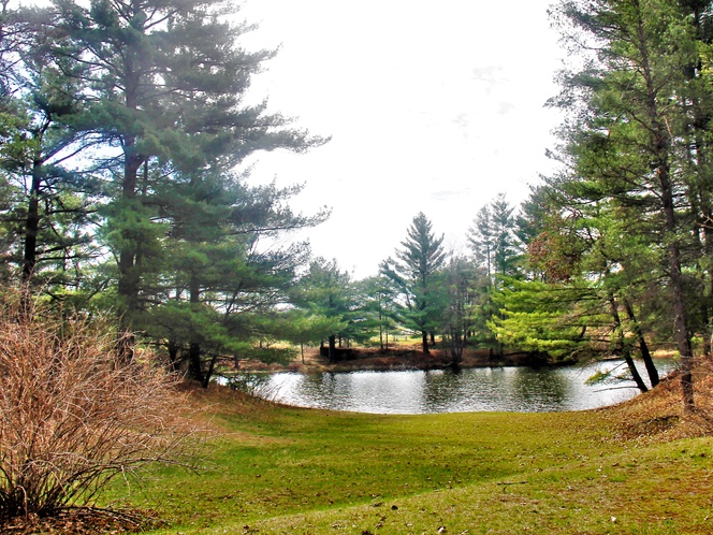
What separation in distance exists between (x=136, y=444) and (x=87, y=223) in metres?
15.2

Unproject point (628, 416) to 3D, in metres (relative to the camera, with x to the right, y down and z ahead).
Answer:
(7.67, 4.18, 16.39)

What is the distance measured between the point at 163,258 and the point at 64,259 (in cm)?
557

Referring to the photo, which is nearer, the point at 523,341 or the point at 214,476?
the point at 214,476

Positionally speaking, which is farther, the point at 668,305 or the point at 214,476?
the point at 668,305

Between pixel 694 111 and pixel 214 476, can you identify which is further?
pixel 694 111

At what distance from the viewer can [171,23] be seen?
63.2 ft

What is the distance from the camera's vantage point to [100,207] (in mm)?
17007

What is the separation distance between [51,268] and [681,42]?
2296cm

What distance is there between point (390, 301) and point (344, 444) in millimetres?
40991

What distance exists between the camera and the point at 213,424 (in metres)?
14.4

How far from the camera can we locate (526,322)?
23302mm

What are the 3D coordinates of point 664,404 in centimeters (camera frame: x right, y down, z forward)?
(865, 383, 1630)

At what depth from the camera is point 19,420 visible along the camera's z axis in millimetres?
6021

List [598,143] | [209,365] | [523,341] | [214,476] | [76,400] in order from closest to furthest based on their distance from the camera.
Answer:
1. [76,400]
2. [214,476]
3. [598,143]
4. [209,365]
5. [523,341]

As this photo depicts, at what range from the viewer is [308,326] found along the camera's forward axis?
19.3 meters

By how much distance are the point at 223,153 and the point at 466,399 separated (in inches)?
629

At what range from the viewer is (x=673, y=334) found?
18.4 metres

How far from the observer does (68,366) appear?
21.9 feet

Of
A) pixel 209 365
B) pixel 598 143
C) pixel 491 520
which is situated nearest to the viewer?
pixel 491 520

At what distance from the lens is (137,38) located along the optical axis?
17405 millimetres

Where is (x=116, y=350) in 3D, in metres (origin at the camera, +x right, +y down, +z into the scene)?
(-3.39, 1.17, 8.36)

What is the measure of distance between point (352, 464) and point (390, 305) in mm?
44056
